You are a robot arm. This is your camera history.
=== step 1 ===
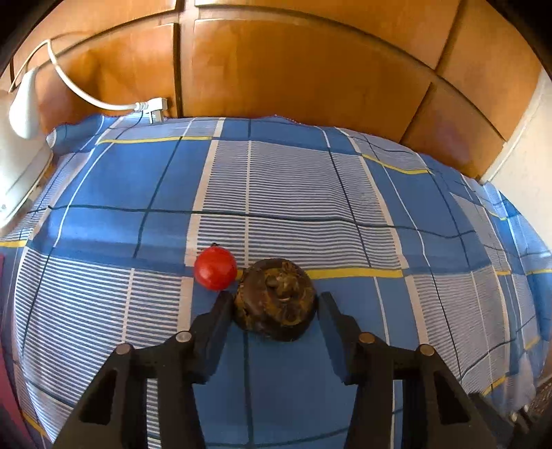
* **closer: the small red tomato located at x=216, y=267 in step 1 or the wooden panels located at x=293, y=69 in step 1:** the small red tomato
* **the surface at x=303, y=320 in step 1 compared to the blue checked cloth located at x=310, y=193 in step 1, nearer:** the surface at x=303, y=320 in step 1
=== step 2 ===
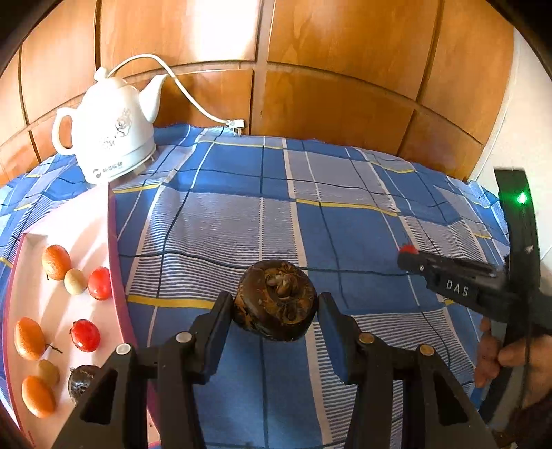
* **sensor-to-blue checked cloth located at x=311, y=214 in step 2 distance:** 25.9 cm
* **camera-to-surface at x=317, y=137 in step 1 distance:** 24.3 cm
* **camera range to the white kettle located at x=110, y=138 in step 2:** 20.9 cm
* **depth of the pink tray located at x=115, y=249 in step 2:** 17.3 cm
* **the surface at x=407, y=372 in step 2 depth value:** 5.9 cm
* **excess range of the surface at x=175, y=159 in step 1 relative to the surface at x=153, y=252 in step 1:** 5.4 cm
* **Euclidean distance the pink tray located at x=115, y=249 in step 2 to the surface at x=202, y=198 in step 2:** 12.2 cm
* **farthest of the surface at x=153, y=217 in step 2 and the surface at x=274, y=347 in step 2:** the surface at x=153, y=217 in step 2
